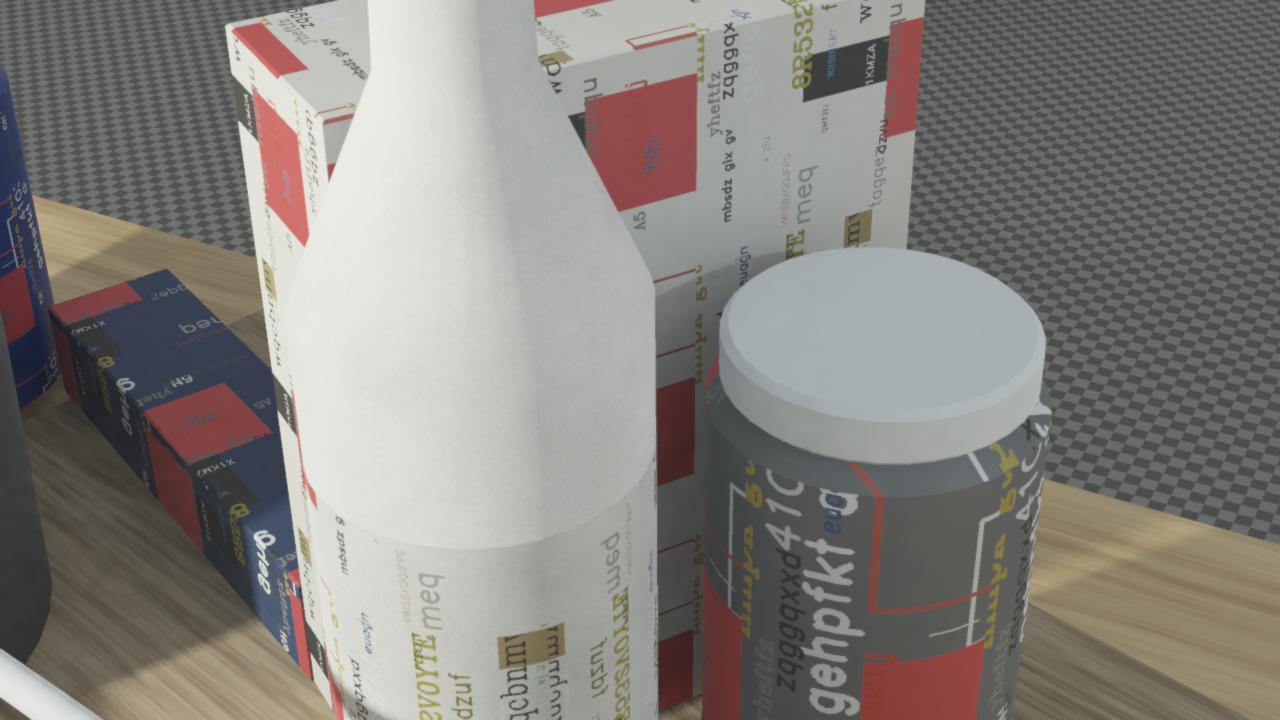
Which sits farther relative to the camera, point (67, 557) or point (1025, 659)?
point (67, 557)

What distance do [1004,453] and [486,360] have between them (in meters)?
0.136

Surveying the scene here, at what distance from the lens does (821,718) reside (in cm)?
46.8

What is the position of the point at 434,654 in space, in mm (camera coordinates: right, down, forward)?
(-43, 61, 399)

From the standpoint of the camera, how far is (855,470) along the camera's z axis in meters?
0.430

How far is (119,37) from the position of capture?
276.6cm

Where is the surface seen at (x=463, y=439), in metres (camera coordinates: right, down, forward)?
(-0.034, 0.015, 0.368)

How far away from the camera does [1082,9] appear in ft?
9.245

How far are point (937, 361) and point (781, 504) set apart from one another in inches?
1.90

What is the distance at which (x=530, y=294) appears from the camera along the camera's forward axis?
36.3 cm

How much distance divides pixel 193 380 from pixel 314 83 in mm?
237

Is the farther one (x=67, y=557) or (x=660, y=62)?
(x=67, y=557)

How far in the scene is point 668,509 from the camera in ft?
1.705

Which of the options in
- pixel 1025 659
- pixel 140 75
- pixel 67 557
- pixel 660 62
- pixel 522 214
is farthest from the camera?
pixel 140 75

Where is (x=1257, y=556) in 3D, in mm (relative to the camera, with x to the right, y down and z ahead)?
(198, 63, 617)

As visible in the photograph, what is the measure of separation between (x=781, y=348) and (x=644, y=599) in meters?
0.068

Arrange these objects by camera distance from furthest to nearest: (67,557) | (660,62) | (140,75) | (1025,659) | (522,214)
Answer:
(140,75), (67,557), (1025,659), (660,62), (522,214)

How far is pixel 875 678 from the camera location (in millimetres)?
458

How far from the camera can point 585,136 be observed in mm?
447

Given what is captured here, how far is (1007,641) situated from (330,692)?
7.86 inches

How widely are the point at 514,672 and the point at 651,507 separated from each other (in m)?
0.046

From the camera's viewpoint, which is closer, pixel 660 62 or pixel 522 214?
pixel 522 214

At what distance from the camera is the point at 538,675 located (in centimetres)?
40.4
